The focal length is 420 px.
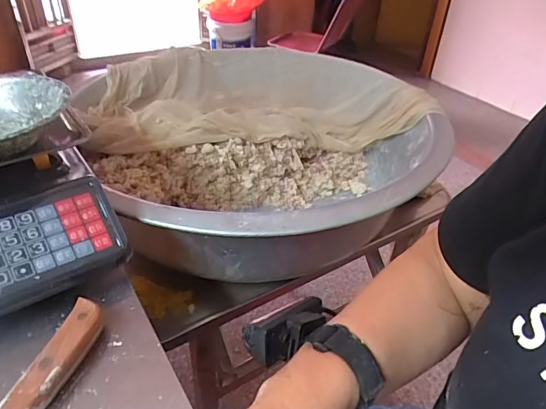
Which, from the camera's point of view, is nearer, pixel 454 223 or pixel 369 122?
pixel 454 223

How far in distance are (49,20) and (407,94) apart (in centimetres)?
241.8

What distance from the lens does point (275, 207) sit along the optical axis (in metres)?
0.810

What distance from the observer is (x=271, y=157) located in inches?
31.27

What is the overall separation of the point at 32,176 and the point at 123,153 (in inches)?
9.11

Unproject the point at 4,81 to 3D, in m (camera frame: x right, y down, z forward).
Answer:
(-0.283, -0.130, 0.449)

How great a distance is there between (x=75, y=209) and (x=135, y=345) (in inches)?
5.71

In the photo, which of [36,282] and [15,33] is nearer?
[36,282]

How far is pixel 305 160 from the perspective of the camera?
85.0 centimetres

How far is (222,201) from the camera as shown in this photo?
30.51 inches

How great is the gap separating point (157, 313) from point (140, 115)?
13.07 inches

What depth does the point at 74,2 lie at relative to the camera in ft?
7.517

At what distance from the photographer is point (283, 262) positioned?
578 mm

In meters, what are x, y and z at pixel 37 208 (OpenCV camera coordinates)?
(-0.221, 0.003, 0.400)

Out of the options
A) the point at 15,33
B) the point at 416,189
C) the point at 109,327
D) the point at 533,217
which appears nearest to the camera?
the point at 533,217

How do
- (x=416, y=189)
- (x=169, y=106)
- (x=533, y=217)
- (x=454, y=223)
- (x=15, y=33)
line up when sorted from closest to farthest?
1. (x=533, y=217)
2. (x=454, y=223)
3. (x=416, y=189)
4. (x=169, y=106)
5. (x=15, y=33)

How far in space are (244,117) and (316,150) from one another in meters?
0.163

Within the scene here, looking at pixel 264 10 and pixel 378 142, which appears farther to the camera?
pixel 264 10

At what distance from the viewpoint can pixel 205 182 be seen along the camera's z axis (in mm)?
738

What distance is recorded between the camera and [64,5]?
2.341 metres

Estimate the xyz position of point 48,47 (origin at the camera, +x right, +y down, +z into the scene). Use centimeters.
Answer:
(-130.9, -91.8, 247.7)

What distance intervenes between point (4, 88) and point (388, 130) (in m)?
0.616

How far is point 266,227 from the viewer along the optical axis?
463 millimetres
